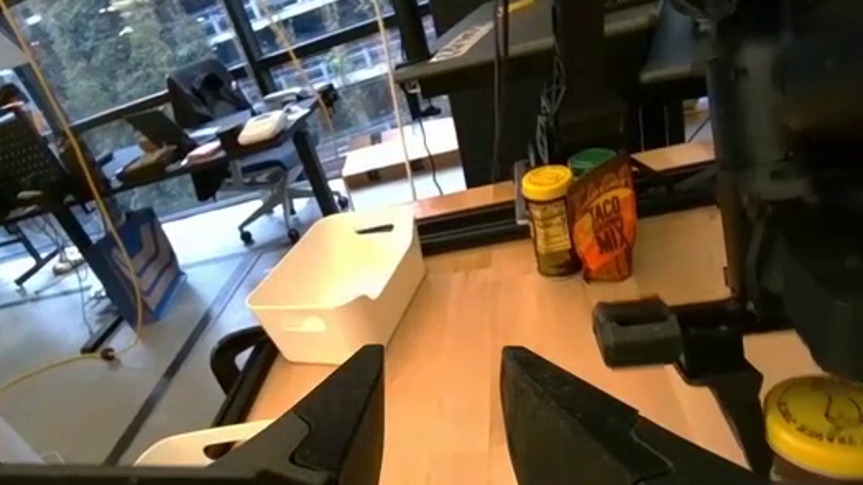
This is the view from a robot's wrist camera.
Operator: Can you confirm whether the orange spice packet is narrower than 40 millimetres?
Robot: no
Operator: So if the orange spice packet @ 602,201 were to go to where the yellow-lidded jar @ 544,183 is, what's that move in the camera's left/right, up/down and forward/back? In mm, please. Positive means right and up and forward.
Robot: -48, 20, 17
